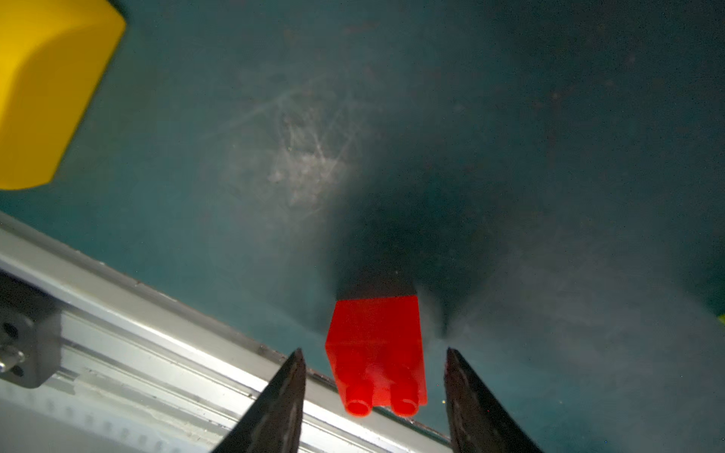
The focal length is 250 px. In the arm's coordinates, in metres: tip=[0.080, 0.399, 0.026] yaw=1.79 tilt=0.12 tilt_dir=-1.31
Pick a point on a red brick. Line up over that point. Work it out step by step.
Red brick: at (376, 333)
Where the gripper would land: (367, 368)
Error right in the picture: about 0.004 m
Error up in the picture: about 0.021 m
Picture right, in the arm's axes = (cos(yaw), sin(yaw)) = (cos(1.79), sin(1.79)) = (-0.217, 0.976)
Picture up, in the arm's axes = (-sin(yaw), cos(yaw)) = (-0.976, -0.217)
Move = error right * picture right + error up * picture up = 0.004 * (-0.217, 0.976) + 0.021 * (-0.976, -0.217) = (-0.021, -0.001) m
Target = tip + move = (0.080, 0.399) + (-0.021, -0.001) = (0.059, 0.398) m
Length of the move = sqrt((-0.021)^2 + (-0.001)^2) = 0.021 m
Lined up before the move (within 0.02 m)? 0.021 >= 0.02, so no
